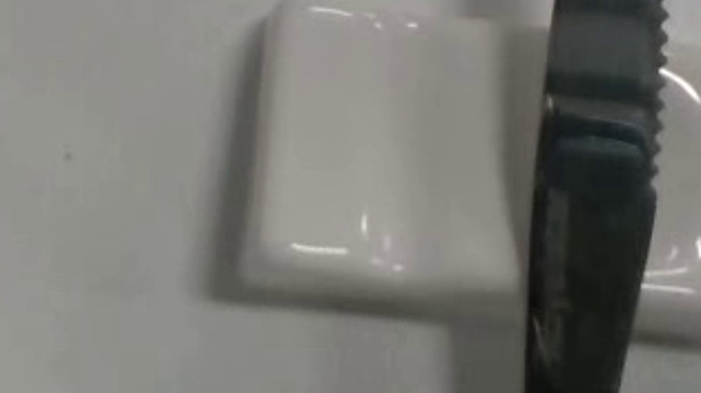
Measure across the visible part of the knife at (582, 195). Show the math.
True size: about 1.6 cm
Edges: (535, 192), (655, 201)
Apparent size = sqrt((655 - 535)^2 + (201 - 192)^2) = 120 px
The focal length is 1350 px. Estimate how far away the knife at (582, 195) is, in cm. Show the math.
Depth = focal length * true size / apparent size = 1350 * 1.6 / 120 = 18.0 cm
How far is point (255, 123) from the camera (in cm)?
19.7
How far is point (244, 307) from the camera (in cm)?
19.4
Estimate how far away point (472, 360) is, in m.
0.196
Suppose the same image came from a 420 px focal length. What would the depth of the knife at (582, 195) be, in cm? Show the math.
Depth = focal length * true size / apparent size = 420 * 1.6 / 120 = 5.6 cm
